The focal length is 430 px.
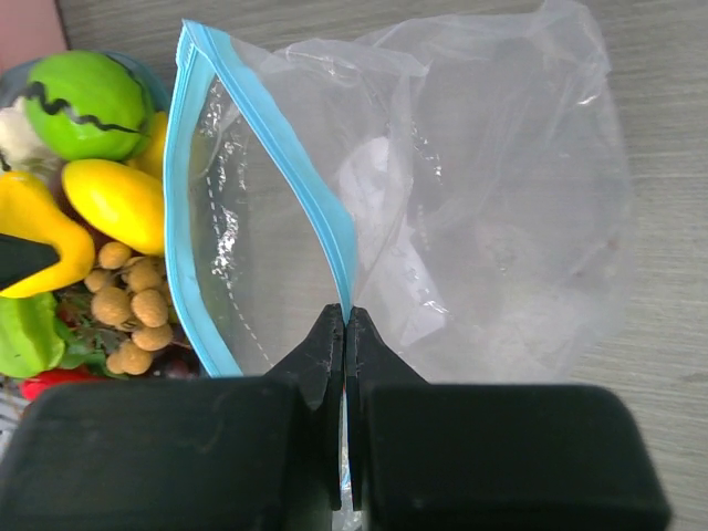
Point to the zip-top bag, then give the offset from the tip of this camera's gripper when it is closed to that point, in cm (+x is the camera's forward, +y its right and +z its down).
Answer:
(486, 221), offset (17.4, 10.0, -5.0)

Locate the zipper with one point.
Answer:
[277, 144]

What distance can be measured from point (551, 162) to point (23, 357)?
1.413 feet

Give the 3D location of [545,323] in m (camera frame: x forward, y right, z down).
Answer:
(0.323, 0.142, 0.044)

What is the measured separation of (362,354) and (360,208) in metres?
0.252

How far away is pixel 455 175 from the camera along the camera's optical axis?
32.3 centimetres

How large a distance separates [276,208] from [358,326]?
28.0cm

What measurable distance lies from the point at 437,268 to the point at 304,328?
137mm

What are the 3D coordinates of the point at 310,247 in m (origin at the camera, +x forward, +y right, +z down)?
(0.379, -0.040, -0.016)

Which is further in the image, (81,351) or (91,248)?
(81,351)

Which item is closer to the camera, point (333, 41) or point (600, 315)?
point (600, 315)

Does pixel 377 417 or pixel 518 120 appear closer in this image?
pixel 377 417

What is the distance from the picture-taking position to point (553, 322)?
12.64 inches

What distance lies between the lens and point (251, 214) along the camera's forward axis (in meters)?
0.394

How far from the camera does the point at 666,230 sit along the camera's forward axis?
0.289 m

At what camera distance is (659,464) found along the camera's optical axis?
0.321m

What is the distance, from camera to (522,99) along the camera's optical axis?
0.300m

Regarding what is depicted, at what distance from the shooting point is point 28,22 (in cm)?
41.9

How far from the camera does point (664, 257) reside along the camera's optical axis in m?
0.293
